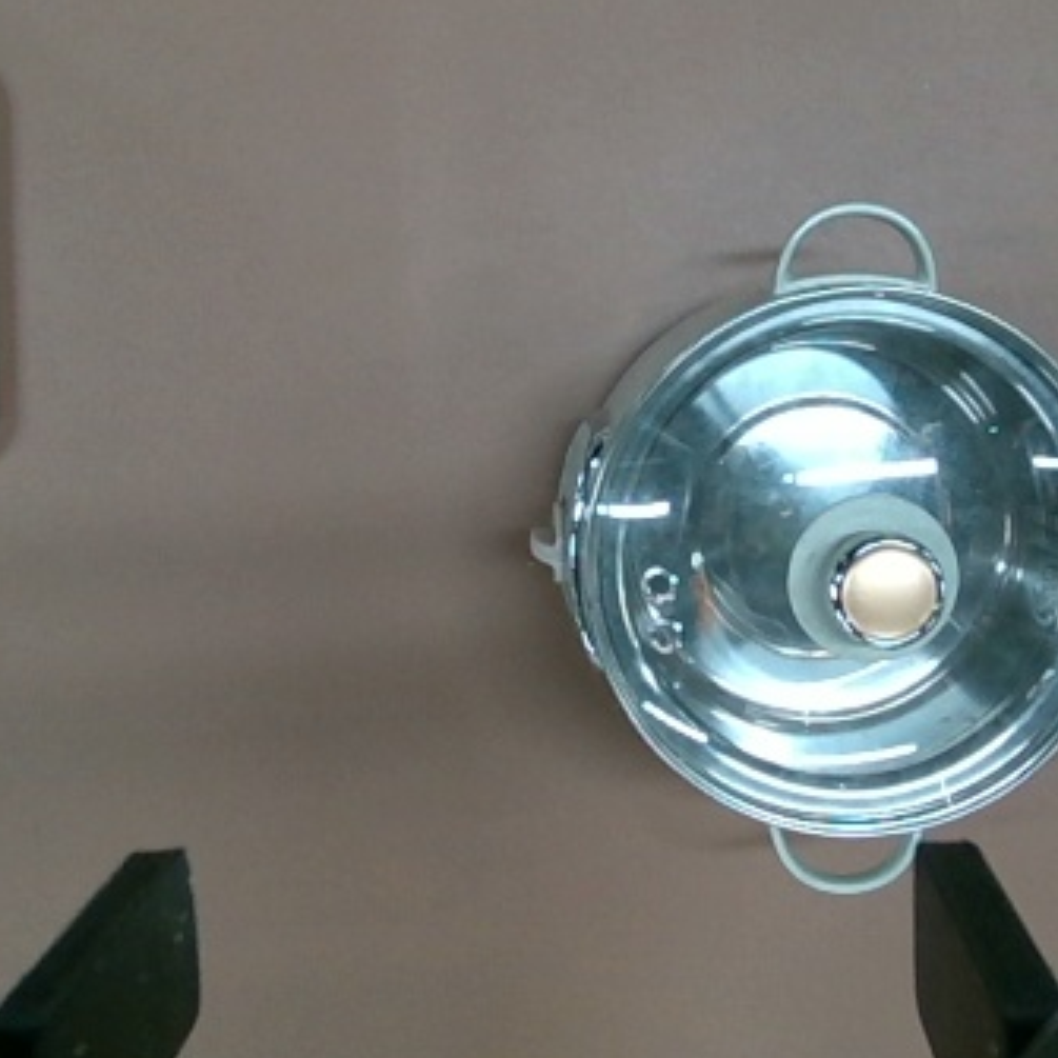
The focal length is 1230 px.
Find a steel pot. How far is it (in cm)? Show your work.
Pixel: (835, 544)
Endpoints: (652, 747), (1043, 356)
Size in the image = sqrt((1043 - 652)^2 + (747 - 356)^2) = 553 px
Real size: about 23.9 cm
Depth = focal length * real size / size in the image = 1230 * 23.9 / 553 = 53.2 cm
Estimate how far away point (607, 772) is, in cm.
66.7
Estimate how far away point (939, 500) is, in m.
0.623
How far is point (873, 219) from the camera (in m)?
0.645
